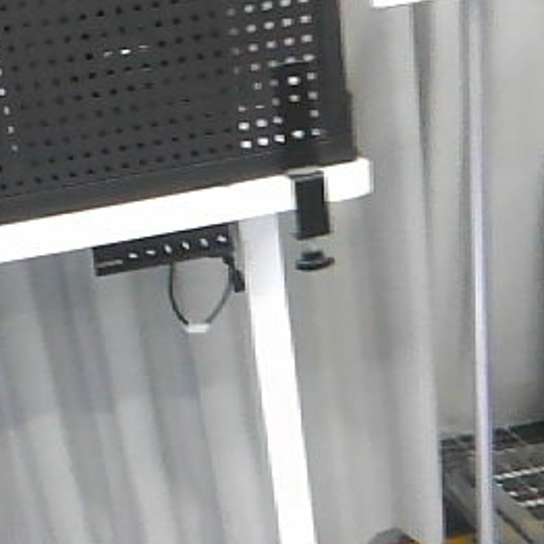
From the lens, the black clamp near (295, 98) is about 903 mm away.
